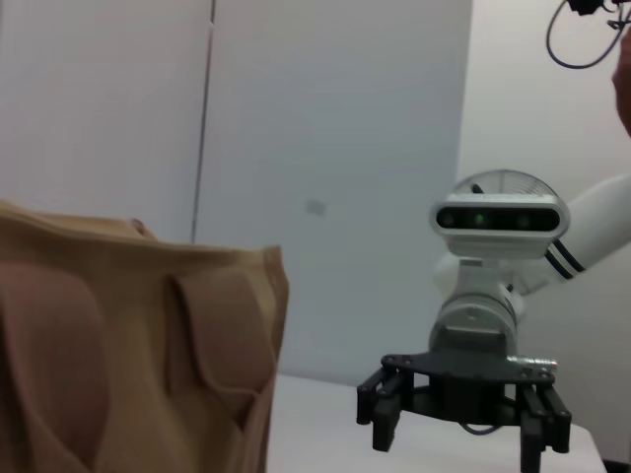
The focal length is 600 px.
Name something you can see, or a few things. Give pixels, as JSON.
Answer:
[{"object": "bag", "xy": [128, 346]}]

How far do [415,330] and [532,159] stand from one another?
127.2 cm

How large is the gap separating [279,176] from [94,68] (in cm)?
33.3

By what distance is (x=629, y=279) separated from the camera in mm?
1973

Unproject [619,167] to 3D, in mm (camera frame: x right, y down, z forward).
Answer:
(973, -226, 1901)

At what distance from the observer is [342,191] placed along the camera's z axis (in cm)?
94.1

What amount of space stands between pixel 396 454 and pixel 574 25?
68.48 inches

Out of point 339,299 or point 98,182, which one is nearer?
point 98,182

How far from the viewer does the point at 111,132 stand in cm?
78.4

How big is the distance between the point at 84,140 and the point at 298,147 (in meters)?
0.34

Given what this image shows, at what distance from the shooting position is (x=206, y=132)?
100.8cm

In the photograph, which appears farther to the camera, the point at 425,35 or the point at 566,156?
the point at 566,156

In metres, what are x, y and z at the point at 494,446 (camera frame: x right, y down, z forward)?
(0.218, 0.245, 0.714)

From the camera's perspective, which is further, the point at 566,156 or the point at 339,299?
the point at 566,156

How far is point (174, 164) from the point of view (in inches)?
36.80

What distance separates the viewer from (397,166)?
0.92 metres

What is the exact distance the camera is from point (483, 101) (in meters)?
2.02

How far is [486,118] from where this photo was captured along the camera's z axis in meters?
2.01
